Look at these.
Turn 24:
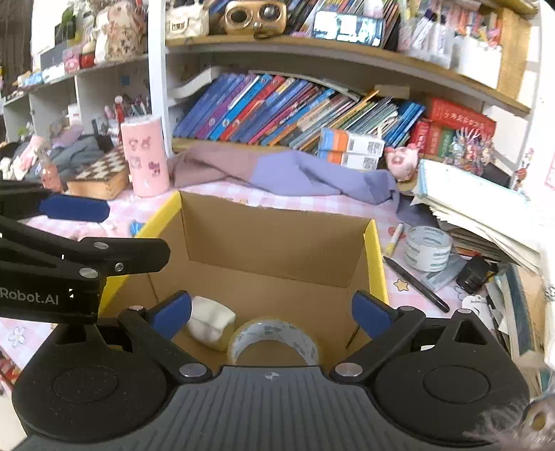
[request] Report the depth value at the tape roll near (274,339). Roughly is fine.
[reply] 27 centimeters
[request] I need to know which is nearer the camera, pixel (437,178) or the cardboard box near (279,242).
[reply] The cardboard box near (279,242)
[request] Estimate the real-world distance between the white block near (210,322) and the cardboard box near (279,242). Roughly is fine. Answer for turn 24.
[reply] 13 centimeters
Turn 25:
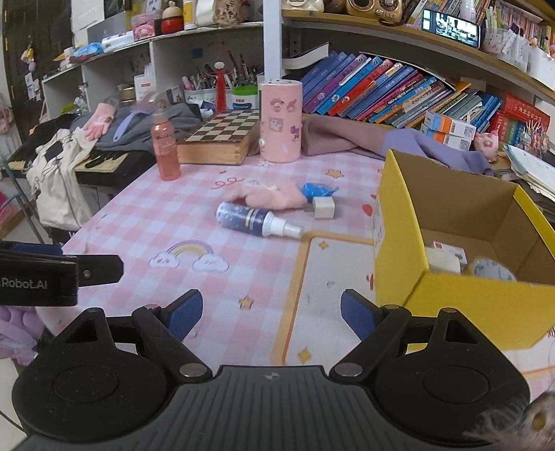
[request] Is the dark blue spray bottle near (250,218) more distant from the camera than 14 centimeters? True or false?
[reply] True
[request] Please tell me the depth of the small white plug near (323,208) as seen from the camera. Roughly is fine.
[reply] 37 centimeters
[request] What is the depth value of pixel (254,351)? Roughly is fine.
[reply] 23 centimeters
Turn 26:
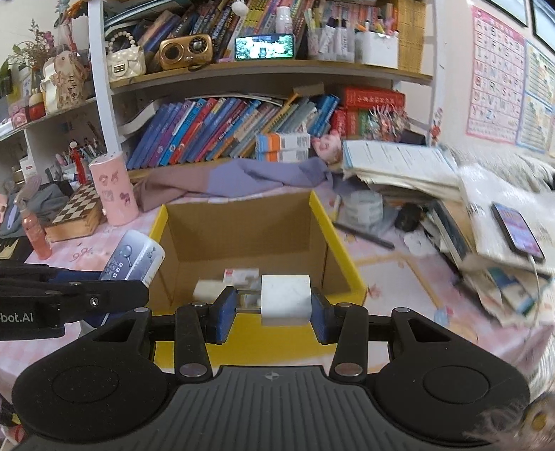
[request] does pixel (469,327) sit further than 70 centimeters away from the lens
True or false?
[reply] False
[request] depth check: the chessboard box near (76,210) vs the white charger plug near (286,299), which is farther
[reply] The chessboard box
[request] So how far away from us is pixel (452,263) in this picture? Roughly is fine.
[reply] 42 centimeters
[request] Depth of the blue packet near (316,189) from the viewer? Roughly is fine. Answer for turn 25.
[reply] 39 centimeters
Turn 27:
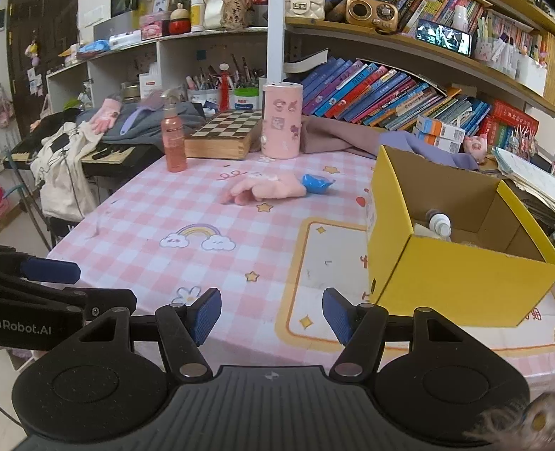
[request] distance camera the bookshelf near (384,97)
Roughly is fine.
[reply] 64 centimeters
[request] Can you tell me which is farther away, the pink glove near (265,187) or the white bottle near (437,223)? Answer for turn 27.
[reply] The pink glove
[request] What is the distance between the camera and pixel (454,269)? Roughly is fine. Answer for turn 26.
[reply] 41 centimeters
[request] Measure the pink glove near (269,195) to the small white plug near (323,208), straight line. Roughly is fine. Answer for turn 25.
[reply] 8 centimeters
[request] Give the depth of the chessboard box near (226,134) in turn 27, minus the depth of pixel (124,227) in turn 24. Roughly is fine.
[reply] 15 centimeters
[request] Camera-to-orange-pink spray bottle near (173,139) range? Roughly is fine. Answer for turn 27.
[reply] 46 centimeters
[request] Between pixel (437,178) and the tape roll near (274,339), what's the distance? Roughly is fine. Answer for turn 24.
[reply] 40 centimeters
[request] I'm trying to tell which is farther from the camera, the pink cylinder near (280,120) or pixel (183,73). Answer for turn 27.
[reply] Pixel (183,73)
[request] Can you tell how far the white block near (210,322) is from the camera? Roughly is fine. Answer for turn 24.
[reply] 25 centimeters
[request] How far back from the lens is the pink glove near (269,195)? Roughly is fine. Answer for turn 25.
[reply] 38 centimeters
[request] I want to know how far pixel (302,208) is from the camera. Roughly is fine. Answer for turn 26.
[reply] 42 centimeters
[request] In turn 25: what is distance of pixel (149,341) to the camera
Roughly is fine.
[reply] 6 centimeters
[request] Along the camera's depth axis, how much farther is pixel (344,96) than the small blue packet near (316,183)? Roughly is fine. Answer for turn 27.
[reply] 24 centimeters
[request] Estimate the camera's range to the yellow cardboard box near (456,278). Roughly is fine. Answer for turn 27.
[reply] 20 centimeters
